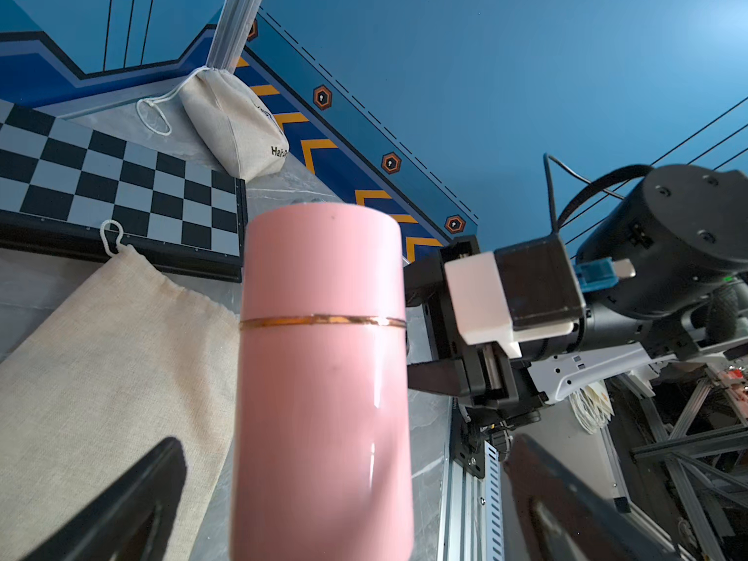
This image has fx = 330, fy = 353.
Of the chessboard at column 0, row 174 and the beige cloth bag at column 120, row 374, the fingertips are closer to the beige cloth bag.
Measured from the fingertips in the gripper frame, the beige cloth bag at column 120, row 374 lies 0.223 m to the left, 0.148 m down and 0.183 m forward.
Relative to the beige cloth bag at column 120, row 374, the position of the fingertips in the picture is lower.
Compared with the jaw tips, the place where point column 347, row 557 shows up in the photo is lower.
